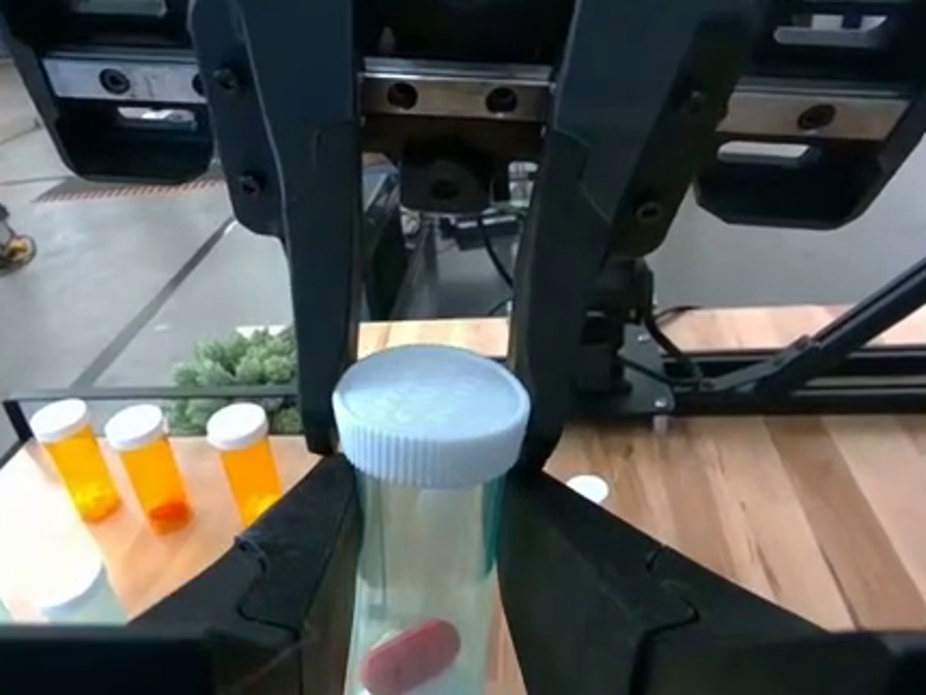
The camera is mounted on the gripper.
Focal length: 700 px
Which is closer to the camera if you compare the white ribbed cap at (433, 405) and the bottle at (136, 429)?
The white ribbed cap
how wide the white ribbed cap at (433, 405) is? Answer in cm. A rough figure will do.
About 3 centimeters
what's the real distance the bottle at (136, 429) to the white ribbed cap at (433, 405)
Answer in cm. A rough figure will do.
About 25 centimeters
